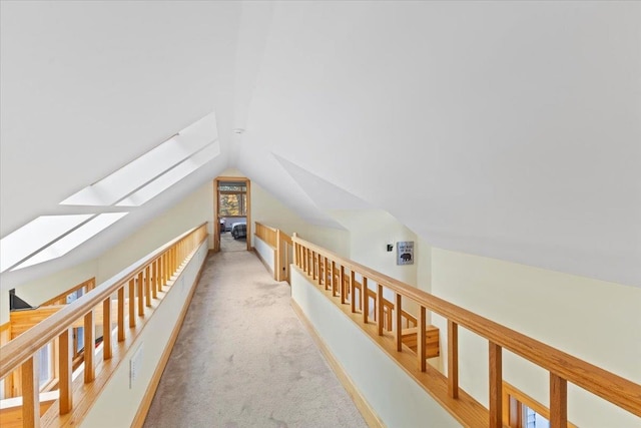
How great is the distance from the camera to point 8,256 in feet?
9.78

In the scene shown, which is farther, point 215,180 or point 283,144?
point 215,180

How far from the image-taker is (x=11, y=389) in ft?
8.83

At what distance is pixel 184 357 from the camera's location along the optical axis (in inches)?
95.2

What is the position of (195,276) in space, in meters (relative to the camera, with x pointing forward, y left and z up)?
(4.57, 1.93, -0.96)

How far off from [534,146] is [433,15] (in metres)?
0.57

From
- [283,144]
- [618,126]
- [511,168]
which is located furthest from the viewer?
[283,144]

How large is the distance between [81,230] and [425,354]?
4.83m

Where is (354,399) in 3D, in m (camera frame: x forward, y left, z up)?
(1.90, -0.22, -1.19)

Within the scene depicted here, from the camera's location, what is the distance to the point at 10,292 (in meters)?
3.93

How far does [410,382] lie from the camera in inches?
53.8

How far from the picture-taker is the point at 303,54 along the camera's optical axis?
143 cm

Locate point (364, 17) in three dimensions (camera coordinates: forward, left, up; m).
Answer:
(1.02, -0.15, 0.68)

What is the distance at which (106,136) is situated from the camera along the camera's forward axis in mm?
1729

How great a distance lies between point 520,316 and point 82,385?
2.60 metres

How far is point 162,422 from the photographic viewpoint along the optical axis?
1.70 metres

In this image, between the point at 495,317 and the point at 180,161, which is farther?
the point at 180,161

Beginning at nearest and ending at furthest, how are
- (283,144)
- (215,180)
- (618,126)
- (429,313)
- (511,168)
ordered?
(618,126) < (511,168) < (283,144) < (429,313) < (215,180)

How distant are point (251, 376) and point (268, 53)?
2155mm

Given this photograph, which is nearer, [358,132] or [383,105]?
[383,105]

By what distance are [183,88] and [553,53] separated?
180 cm

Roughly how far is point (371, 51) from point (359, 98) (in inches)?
13.3

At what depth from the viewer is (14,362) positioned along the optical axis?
2.28 ft
